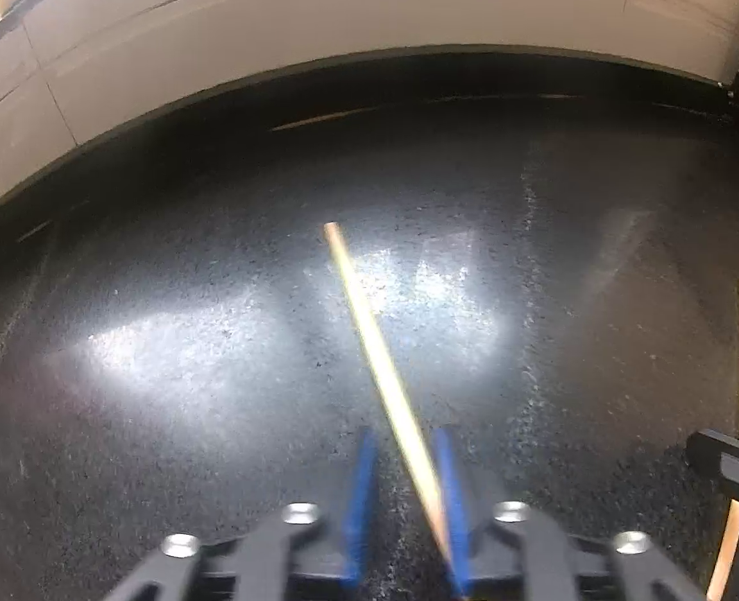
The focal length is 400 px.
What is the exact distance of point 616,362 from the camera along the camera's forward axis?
13.4 cm

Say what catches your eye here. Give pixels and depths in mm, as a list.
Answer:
- speckled black counter [176,343]: 156 mm

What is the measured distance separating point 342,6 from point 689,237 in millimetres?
260

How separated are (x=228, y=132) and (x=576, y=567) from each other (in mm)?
290

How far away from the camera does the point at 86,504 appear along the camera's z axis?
11.5 centimetres

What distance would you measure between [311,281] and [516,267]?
89mm

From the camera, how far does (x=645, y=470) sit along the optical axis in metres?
0.107

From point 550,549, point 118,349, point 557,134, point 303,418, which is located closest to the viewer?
point 550,549

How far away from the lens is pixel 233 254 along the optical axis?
18.3 centimetres

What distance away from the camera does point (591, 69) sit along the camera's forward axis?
25.5cm

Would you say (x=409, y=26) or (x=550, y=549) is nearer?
(x=550, y=549)

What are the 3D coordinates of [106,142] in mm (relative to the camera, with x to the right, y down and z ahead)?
(-188, -116, 218)

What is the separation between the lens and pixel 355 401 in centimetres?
13.5

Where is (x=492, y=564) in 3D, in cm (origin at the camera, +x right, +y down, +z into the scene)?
(2.2, 4.9, 5.9)

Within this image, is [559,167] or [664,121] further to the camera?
[664,121]

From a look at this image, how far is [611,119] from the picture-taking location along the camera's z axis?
0.252 m

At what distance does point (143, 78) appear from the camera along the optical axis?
205 mm

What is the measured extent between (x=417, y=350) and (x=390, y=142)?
0.469 ft
